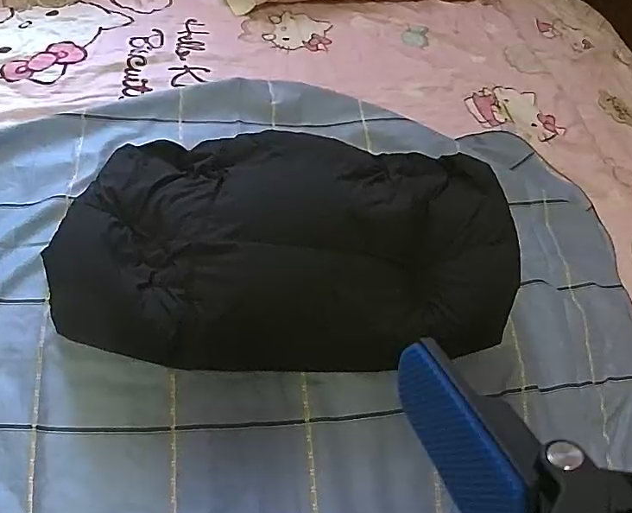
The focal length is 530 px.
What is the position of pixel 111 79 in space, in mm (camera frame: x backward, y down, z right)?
(-856, -314, -355)

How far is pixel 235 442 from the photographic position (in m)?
0.581

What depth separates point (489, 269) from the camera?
641mm

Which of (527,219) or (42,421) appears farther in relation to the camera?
(527,219)

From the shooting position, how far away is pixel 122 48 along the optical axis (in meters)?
0.913

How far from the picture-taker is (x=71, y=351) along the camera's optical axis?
0.586m

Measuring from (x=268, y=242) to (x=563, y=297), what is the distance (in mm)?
484

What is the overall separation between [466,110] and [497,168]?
15.6 centimetres

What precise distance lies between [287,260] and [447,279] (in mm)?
203

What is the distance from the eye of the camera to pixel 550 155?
37.77 inches

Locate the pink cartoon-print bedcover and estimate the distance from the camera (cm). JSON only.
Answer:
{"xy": [351, 47], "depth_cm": 105.0}

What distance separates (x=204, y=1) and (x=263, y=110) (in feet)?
1.304

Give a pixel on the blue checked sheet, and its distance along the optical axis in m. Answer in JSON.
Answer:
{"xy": [179, 506], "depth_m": 0.526}

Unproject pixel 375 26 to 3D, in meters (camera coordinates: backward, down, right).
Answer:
(-1.112, -0.502, 0.152)

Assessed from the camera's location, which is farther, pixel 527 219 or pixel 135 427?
pixel 527 219

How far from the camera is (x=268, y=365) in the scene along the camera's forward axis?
0.605m

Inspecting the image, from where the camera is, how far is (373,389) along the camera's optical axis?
651 millimetres

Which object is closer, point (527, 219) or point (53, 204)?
point (53, 204)

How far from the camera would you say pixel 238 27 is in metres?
1.024
